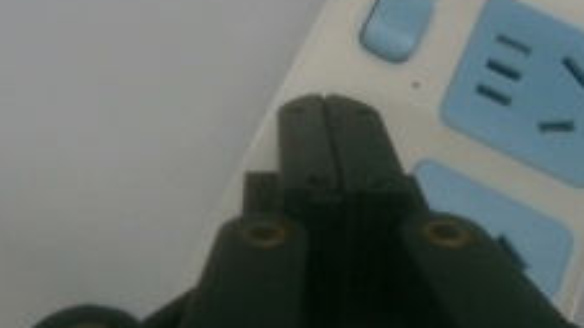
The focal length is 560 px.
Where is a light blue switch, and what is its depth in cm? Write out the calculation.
Pixel: (396, 21)
Opposite edges: (375, 8), (421, 31)
Size in pixels = √((421 - 375)² + (31 - 8)²) = 51 px
Real size ≈ 1.1 cm
Depth = focal length × real size / size in pixels = 560 × 1.1 / 51 = 12.1 cm
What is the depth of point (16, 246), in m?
0.137
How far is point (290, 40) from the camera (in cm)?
15.6
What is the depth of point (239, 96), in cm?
15.1
